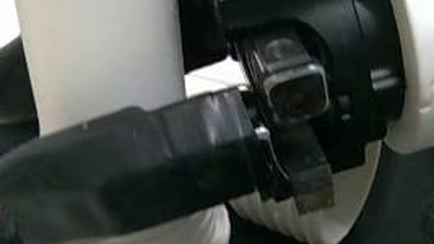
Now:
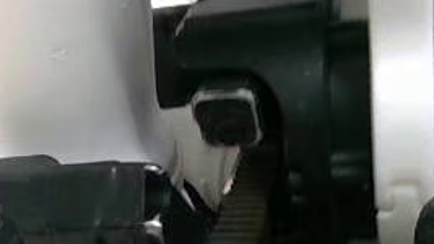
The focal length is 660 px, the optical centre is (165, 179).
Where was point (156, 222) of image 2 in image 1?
moved
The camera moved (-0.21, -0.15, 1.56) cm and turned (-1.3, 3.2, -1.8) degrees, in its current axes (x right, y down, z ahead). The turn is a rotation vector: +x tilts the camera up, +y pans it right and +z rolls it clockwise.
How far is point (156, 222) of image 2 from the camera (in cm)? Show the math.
Same point in image 1: it moved, so can't triangulate
Estimated depth ≈ 10.5 cm
